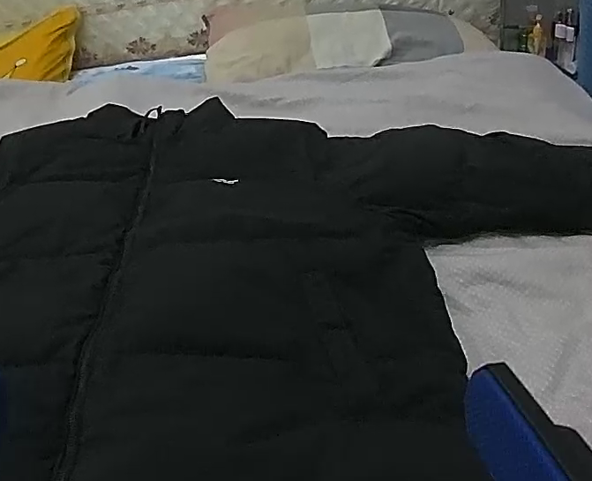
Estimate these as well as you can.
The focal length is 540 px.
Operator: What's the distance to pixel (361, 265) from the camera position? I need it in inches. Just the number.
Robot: 18.7
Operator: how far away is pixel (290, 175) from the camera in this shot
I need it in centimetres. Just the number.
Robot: 64.7
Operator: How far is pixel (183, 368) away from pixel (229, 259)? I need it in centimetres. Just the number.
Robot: 13.5
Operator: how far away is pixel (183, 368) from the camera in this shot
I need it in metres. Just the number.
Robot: 0.360
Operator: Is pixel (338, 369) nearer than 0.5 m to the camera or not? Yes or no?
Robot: Yes.
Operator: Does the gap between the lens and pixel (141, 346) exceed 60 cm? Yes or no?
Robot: No.
